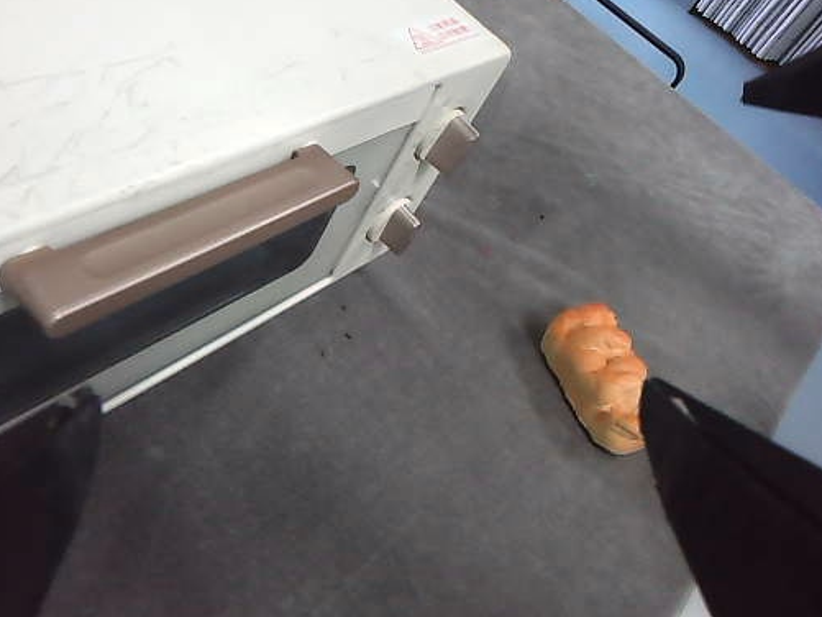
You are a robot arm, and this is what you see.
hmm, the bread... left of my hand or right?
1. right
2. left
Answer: 1
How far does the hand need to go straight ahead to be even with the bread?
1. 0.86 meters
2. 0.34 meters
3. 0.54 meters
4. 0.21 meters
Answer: 2
